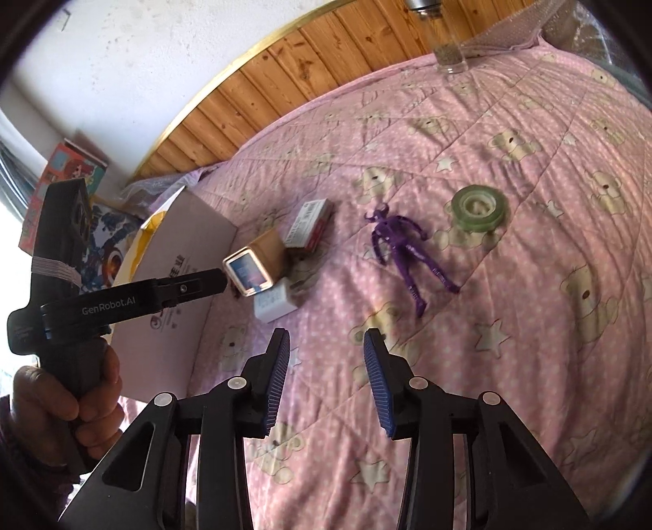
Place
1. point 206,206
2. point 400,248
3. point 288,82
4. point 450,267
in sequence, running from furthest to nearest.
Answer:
point 288,82, point 206,206, point 400,248, point 450,267

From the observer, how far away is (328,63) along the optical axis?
445 mm

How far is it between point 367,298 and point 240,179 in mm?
461

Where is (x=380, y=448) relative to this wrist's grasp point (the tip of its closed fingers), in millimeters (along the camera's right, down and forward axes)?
(39, 87, 9)

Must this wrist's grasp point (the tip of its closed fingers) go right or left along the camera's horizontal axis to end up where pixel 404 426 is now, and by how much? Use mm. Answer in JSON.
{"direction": "right", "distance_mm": 24}

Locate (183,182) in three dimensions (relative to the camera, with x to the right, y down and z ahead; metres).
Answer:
(-0.498, -0.313, 0.760)

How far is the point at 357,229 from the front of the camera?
25.3 cm

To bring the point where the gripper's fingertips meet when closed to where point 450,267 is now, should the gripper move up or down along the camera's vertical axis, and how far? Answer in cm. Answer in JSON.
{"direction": "up", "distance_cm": 3.9}

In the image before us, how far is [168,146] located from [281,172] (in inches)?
22.80

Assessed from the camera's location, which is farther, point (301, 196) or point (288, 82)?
point (288, 82)

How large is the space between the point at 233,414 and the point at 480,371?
14.7 cm

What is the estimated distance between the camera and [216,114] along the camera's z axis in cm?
58.1

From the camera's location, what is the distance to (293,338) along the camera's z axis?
230 millimetres

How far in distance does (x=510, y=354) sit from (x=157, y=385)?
1.181 feet

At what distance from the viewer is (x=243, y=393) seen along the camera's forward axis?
7.3cm

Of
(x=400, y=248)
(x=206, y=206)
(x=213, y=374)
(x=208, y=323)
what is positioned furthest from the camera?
(x=206, y=206)

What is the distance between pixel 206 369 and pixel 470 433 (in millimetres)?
300

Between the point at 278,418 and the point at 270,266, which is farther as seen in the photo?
the point at 270,266

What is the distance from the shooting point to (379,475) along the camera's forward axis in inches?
4.99

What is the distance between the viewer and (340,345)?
7.86 inches

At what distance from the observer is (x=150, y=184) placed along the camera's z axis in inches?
29.90

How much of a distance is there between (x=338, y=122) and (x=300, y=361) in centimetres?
42.2

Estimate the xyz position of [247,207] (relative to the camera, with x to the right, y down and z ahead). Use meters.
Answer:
(-0.138, -0.114, 0.433)

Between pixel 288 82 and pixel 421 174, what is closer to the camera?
pixel 421 174

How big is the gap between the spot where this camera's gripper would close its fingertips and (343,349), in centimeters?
7.4

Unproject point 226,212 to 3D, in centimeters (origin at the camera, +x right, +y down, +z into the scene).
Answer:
(-19.7, -11.9, 47.9)

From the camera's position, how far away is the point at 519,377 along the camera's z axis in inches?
4.37
